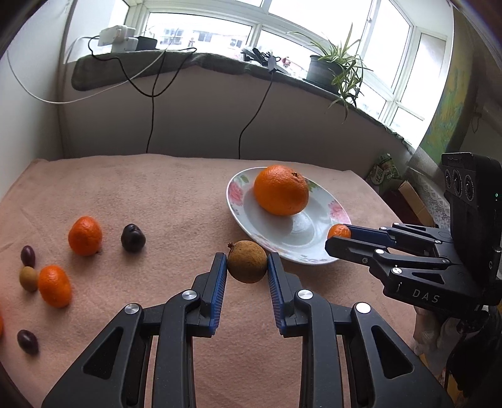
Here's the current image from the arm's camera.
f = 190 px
- If a lidar swept both from the same distance, which of the small dark fruit at pixel column 133, row 240 or the large orange at pixel column 281, row 190 would it hit with fewer beams?
- the small dark fruit
- Which direction would be a mistaken instruction for sliding from the large orange at pixel column 281, row 190 over to the small dark fruit at pixel column 133, row 240 in this image, left or right?
- right
- Would placing the small dark fruit at pixel column 133, row 240 require less free space than placing the large orange at pixel column 281, row 190?
- yes
- Scanning the image like a line of English text, which would you come to first, the large orange at pixel column 281, row 190 or the small dark fruit at pixel column 133, row 240?
- the small dark fruit
